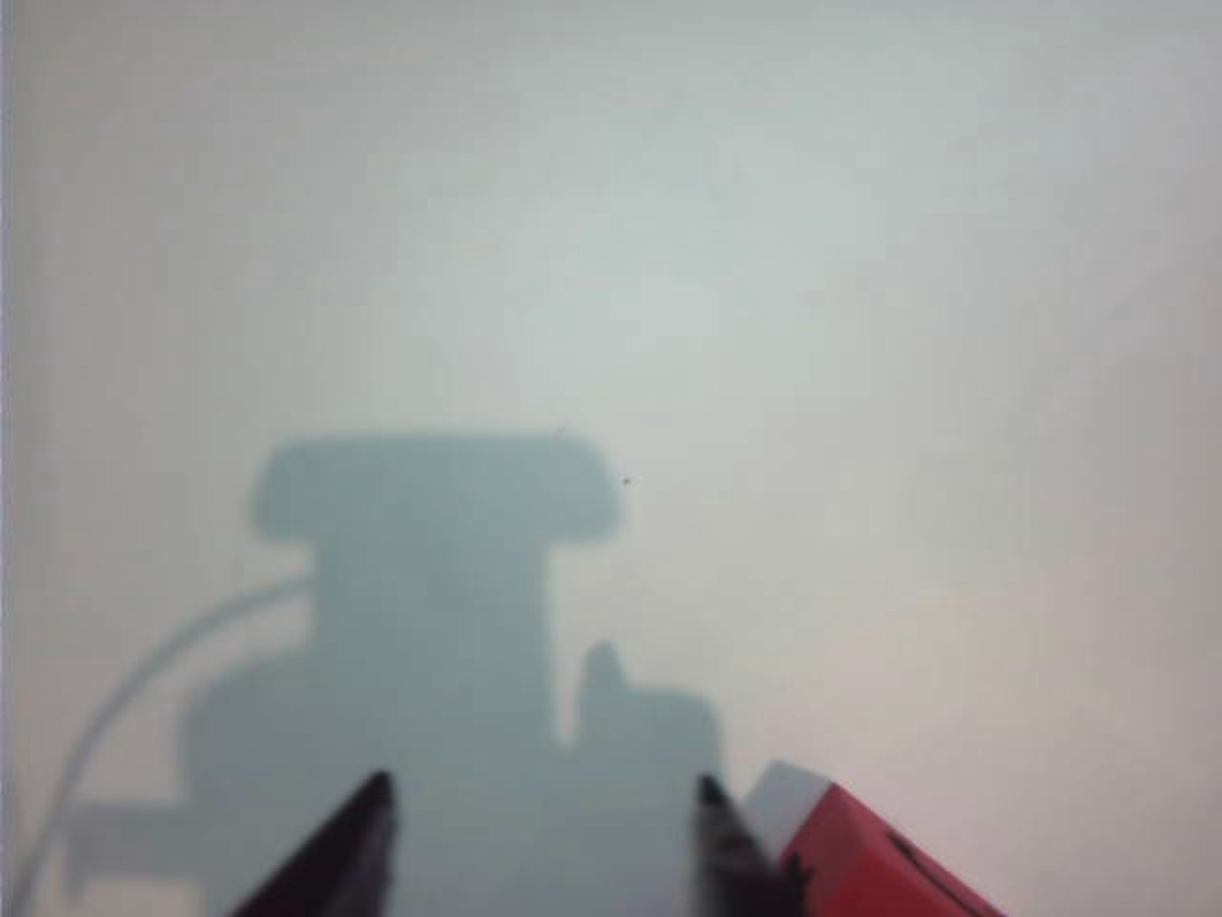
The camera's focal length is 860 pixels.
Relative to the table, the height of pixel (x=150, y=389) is zero millimetres.
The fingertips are one hundred four millimetres off the table.
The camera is two hundred one millimetres above the table.
